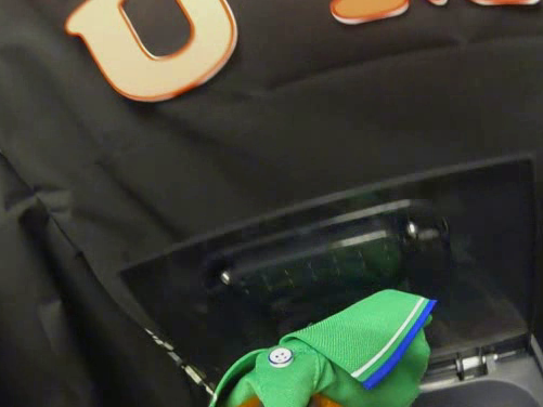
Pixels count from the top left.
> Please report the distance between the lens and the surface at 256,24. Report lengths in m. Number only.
0.445
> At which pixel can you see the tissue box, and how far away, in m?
Tissue box not visible.
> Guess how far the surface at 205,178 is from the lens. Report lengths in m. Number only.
0.595
